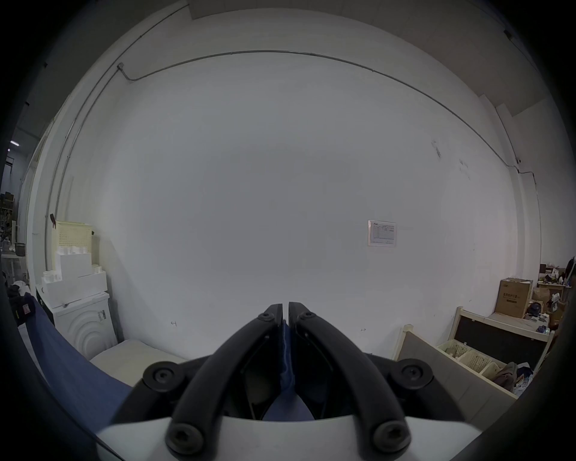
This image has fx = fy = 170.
[request] Tell me the distance from the viewpoint to the spot at pixel (226, 191). Answer in a sentence.
[reply] It's about 94.5 centimeters away.
[request] Depth reading at the spot at pixel (263, 89)? Tell me briefly.
[reply] 101.1 centimeters, roughly.
[request] How far does the spot at pixel (317, 291) lie from the point of view of this shot? Tell me briefly.
[reply] Estimated at 93.4 centimeters.
[request] Let me know the depth of the spot at pixel (412, 258). Tell me briefly.
[reply] Roughly 98.6 centimeters.
[request] Estimate the distance between the camera and the spot at pixel (308, 144). Tell me briefly.
[reply] Maybe 99.3 centimeters.
[request] Give me the direct distance from the spot at pixel (412, 258) to the spot at pixel (226, 191). Tell me briefly.
[reply] Looks like 131.2 centimeters.
[request] i need the depth for the spot at pixel (149, 193)
Tell me briefly.
[reply] Estimated at 91.4 centimeters.
[request] How far does the spot at pixel (329, 174) lie from the point of view of this shot? Answer in a sentence.
[reply] I'd estimate 98.7 centimeters.
